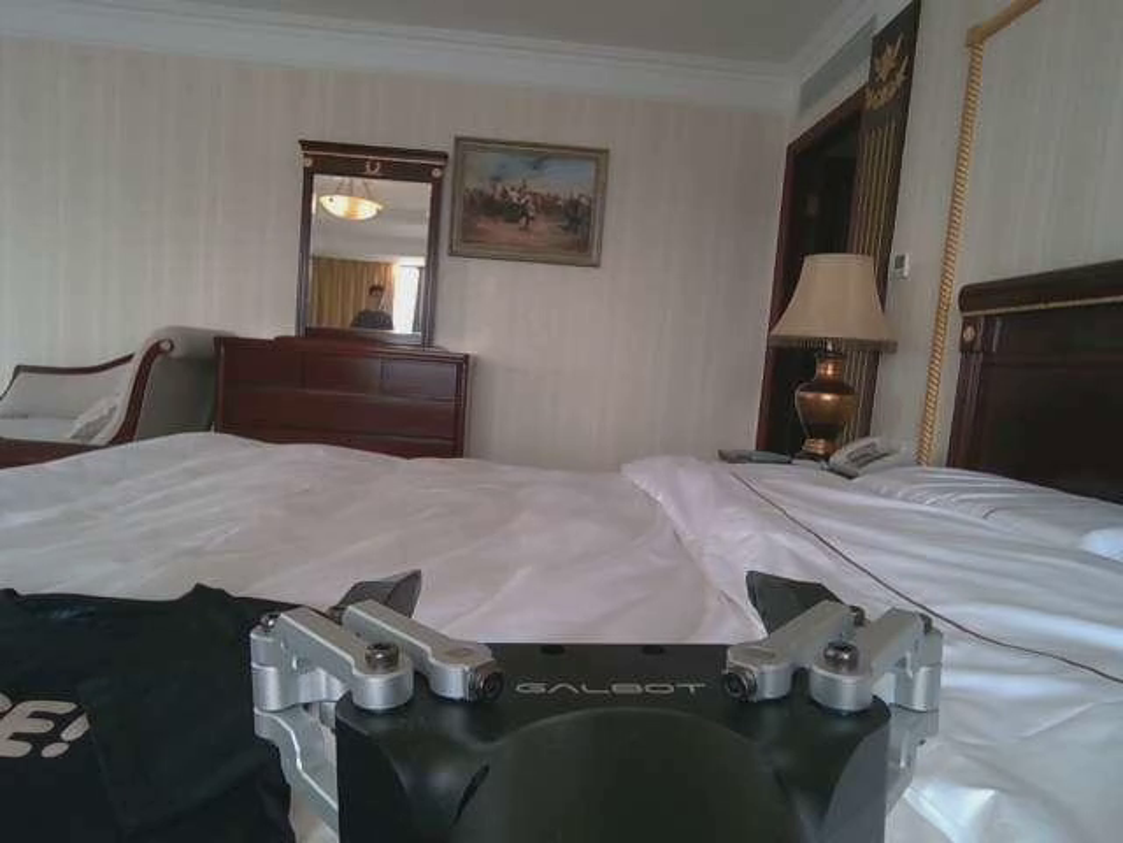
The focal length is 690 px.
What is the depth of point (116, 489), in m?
1.113
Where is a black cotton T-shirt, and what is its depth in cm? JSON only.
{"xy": [130, 742], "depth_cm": 44.0}
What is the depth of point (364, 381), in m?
3.196
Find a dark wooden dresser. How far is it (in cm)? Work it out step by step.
Pixel: (388, 399)
Endpoints: (217, 380), (465, 407)
Apparent span = sqrt((465 - 217)^2 + (407 - 380)^2) = 249 px
Real span: about 114.9 cm
Depth = focal length * real span / apparent span = 690 * 114.9 / 249 = 318.4 cm
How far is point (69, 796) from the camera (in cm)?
39.2
